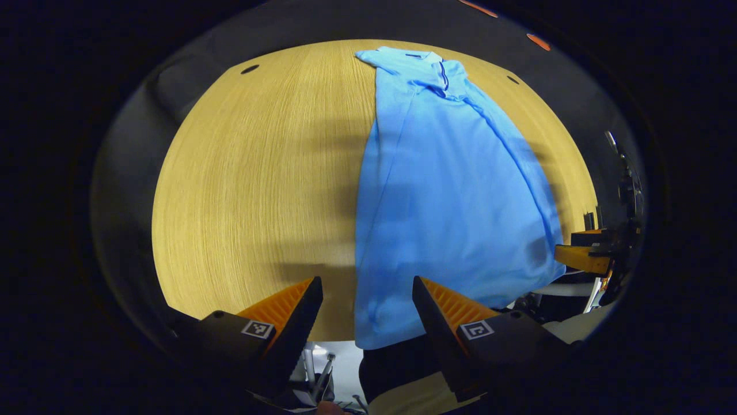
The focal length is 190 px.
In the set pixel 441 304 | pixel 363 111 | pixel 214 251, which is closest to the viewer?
pixel 441 304

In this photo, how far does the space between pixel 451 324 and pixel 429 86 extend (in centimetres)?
36.8

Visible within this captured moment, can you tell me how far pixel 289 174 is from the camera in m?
0.206

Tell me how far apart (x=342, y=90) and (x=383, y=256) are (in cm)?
29.1

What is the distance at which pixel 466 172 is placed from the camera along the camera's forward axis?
0.684 ft

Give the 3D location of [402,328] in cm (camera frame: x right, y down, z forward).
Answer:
(3.9, 14.9, 16.5)

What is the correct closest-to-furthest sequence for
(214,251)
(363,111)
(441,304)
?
(441,304) < (214,251) < (363,111)

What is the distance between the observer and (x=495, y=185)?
0.206m

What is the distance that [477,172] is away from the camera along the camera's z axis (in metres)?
0.209

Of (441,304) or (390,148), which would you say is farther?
(390,148)

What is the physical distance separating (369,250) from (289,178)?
0.437ft

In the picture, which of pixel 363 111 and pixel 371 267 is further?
pixel 363 111

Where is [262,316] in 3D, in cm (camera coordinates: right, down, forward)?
(-6.3, 7.2, 8.0)

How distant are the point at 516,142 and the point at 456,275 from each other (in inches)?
10.71

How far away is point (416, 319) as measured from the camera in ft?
0.554

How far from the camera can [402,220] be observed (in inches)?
7.59

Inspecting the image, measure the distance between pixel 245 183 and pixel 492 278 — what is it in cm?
34.1

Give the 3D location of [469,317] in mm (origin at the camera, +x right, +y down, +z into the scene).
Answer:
(60, 70, 78)

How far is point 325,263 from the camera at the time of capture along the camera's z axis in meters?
0.188

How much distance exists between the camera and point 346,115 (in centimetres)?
23.0

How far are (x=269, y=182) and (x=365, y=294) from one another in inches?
7.29

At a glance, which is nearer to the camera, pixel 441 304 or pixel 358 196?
pixel 441 304

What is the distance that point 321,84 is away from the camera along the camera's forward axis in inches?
9.51
